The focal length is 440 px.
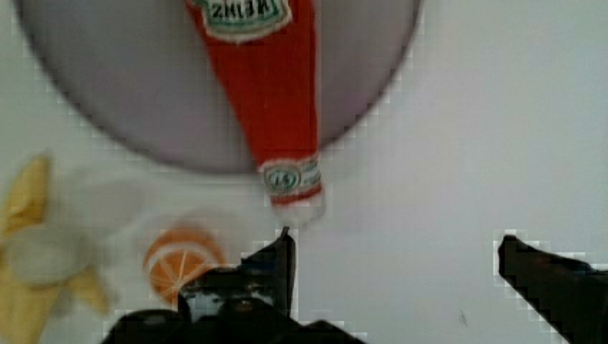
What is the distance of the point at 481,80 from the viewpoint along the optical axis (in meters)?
0.304

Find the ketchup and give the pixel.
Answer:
[276,92]

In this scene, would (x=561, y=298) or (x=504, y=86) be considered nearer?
(x=561, y=298)

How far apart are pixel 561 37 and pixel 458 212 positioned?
0.144m

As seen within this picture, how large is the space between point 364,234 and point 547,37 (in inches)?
7.35

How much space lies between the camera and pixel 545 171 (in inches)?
11.42

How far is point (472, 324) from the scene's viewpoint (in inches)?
10.67

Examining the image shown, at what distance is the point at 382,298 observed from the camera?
0.278 m

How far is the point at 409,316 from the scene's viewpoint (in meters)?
0.275

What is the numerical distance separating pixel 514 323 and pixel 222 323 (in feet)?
0.753

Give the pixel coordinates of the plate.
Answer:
(128, 86)

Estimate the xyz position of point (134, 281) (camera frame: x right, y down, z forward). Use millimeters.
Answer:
(-116, 75, 293)

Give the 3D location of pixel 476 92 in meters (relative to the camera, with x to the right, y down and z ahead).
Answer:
(0.113, -0.051, 0.303)

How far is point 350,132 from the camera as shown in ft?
0.973

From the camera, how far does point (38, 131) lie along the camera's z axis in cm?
30.8

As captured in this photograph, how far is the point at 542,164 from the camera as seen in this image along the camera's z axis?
29.1 centimetres

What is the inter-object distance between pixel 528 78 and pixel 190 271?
0.259 meters

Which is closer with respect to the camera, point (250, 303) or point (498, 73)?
point (250, 303)
